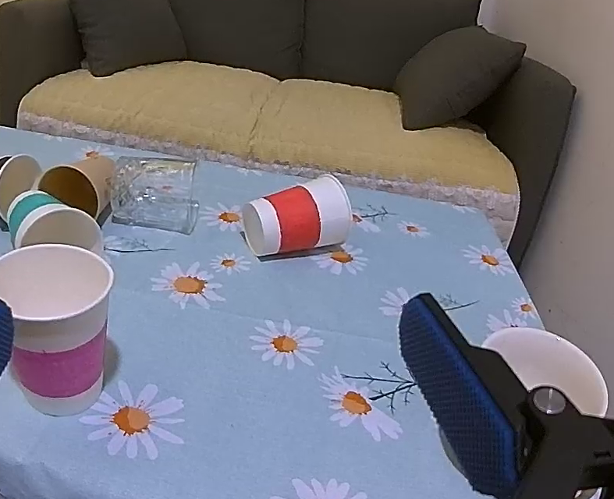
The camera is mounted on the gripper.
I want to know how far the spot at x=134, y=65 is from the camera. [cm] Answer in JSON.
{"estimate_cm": 112.9}
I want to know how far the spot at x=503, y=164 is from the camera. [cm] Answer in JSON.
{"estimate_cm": 97.2}
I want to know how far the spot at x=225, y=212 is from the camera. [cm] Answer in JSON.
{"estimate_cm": 53.5}
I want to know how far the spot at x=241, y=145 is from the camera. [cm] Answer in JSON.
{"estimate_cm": 93.9}
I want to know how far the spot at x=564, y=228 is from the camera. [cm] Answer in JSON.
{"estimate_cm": 89.7}
